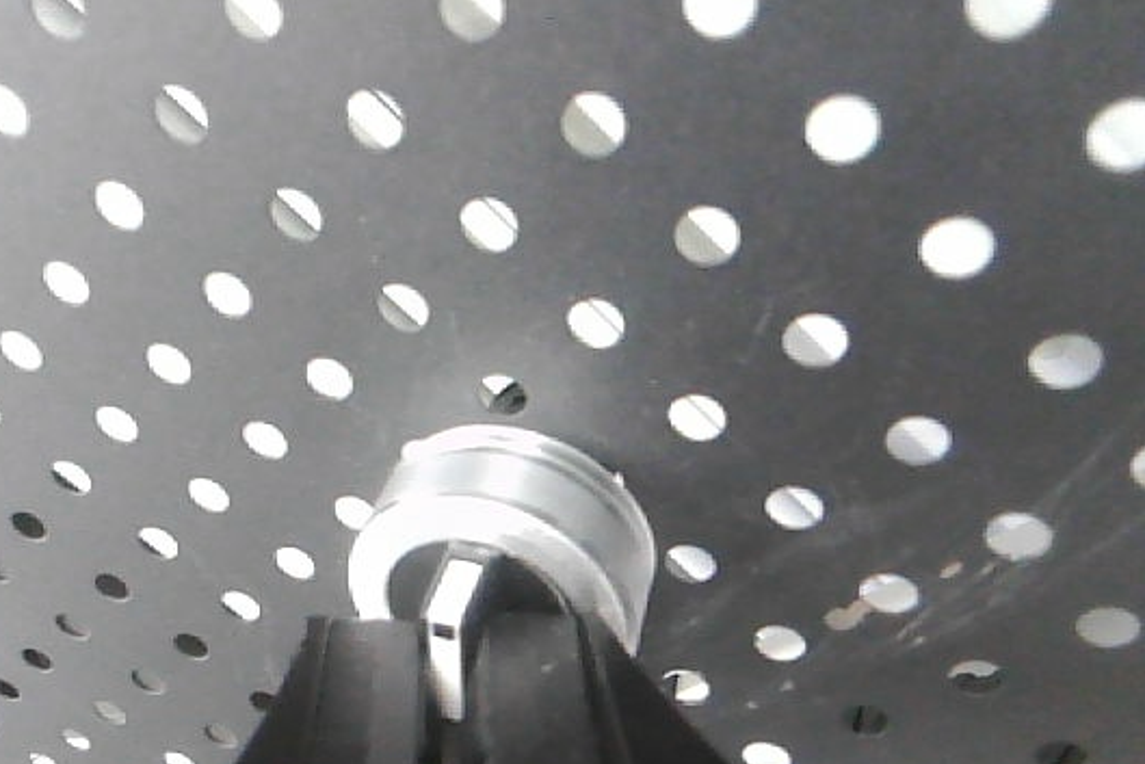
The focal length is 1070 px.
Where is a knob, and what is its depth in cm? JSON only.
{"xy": [498, 509], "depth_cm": 12.7}
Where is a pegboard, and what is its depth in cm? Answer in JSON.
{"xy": [799, 249], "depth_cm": 12.2}
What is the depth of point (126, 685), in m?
0.21
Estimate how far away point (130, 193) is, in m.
0.14
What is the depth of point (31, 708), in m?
0.22
